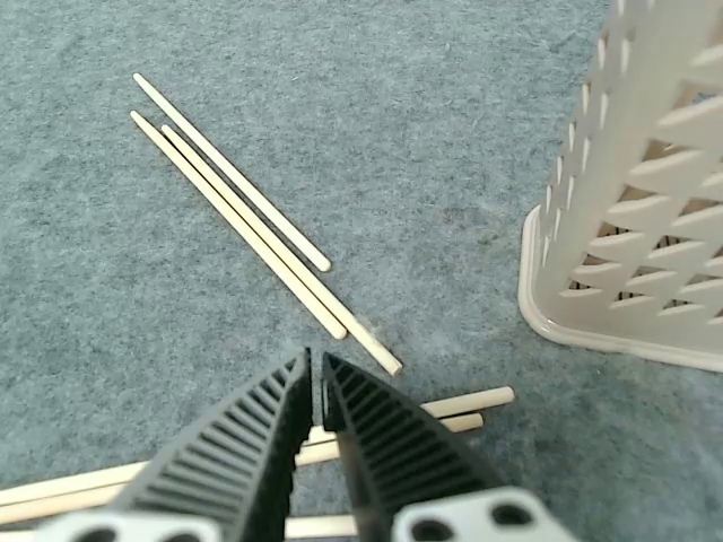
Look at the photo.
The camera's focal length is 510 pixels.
From where the camera stands, is the spot at [231, 117] or the spot at [697, 379] closer?
[A] the spot at [231, 117]
[B] the spot at [697, 379]
[B] the spot at [697, 379]
Does the spot at [629, 137] lie beyond 0.24 metres of the camera?
[A] Yes
[B] No
[B] No
depth from camera for the spot at [558, 501]
[A] 0.372 metres
[B] 0.161 metres
[C] 0.565 metres
[D] 0.245 metres
[B] 0.161 metres
How far does the camera sit from the spot at [306, 457]?
[A] 0.097 metres
[B] 0.299 metres
[C] 0.170 metres
[C] 0.170 metres
How far back from the lens is the spot at [506, 369]?
[A] 0.312 metres
[B] 0.186 metres
[B] 0.186 metres
Estimate the distance from the camera to the spot at [717, 235].
[A] 0.620 metres
[B] 0.282 metres
[C] 0.129 metres
[C] 0.129 metres
What's the as-the-crow-flies distance from the spot at [506, 369] to the spot at [629, 137]?
[A] 0.044 metres
[B] 0.095 metres
[B] 0.095 metres
Give the 3D distance separating the spot at [231, 117] and the spot at [306, 457].
[A] 0.855 metres
[B] 1.849 metres
[C] 0.183 metres
[D] 0.395 metres
[C] 0.183 metres
